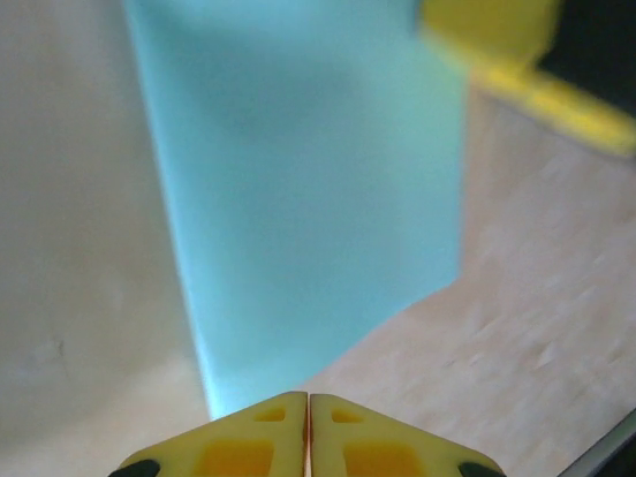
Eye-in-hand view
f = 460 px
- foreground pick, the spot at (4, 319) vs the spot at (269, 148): the spot at (4, 319)
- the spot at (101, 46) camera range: 80 millimeters
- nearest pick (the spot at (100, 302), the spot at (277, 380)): the spot at (100, 302)
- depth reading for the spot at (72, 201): 83 millimeters
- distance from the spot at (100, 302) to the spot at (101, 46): 49 millimeters
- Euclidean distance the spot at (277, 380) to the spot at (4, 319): 68 millimeters
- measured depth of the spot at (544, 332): 216 millimeters
